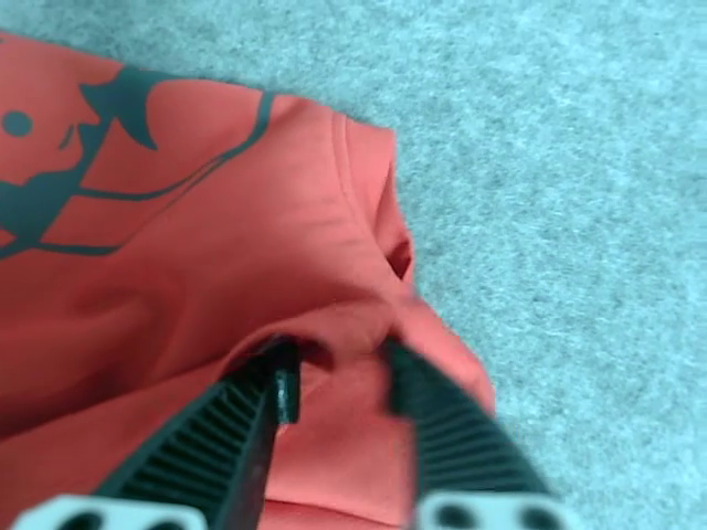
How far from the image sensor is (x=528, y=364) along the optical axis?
16.9 cm

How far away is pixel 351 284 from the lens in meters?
0.143

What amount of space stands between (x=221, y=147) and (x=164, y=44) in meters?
0.055

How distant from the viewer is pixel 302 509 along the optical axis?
143mm

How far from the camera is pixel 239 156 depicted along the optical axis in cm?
15.1

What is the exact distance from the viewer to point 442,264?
0.172 meters

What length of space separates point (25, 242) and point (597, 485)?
0.196 meters

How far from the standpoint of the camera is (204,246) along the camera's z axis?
0.148 m

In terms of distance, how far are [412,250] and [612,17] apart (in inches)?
4.57

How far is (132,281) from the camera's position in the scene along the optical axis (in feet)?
0.488

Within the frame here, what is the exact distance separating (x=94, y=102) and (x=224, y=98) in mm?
41

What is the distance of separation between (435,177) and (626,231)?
0.070 meters

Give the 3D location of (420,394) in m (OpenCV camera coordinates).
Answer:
(0.012, 0.027, 0.105)

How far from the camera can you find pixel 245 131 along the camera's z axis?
0.507 feet

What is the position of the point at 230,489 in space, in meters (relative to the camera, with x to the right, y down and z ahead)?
(-0.022, 0.037, 0.082)

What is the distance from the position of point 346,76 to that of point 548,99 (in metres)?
0.073

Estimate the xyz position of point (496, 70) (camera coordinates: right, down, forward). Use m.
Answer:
(0.049, -0.071, 0.181)

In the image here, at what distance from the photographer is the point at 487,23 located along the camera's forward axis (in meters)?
0.183
